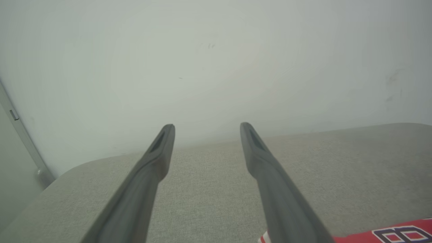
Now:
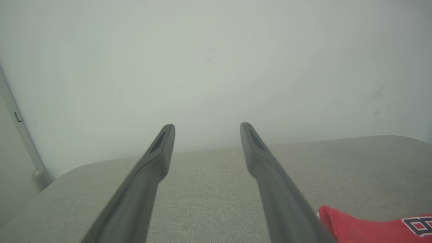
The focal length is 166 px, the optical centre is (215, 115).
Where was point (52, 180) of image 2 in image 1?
[54, 178]
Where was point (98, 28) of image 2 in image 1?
[91, 15]
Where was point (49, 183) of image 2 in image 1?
[50, 182]
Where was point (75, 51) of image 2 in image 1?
[68, 42]
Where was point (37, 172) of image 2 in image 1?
[38, 171]
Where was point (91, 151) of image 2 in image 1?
[93, 147]
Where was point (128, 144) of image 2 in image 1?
[130, 140]
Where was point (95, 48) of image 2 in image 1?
[89, 37]
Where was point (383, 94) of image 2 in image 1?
[397, 79]
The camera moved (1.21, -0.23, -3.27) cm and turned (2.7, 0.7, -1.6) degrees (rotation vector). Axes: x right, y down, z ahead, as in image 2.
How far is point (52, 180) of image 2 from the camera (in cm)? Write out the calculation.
Match in image 1: (54, 178)
Lens distortion: too large to triangulate
Depth by eye: about 63.5 cm
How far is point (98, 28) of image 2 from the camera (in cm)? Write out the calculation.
Match in image 1: (91, 15)
Lens distortion: too large to triangulate
Depth by eye: about 48.9 cm
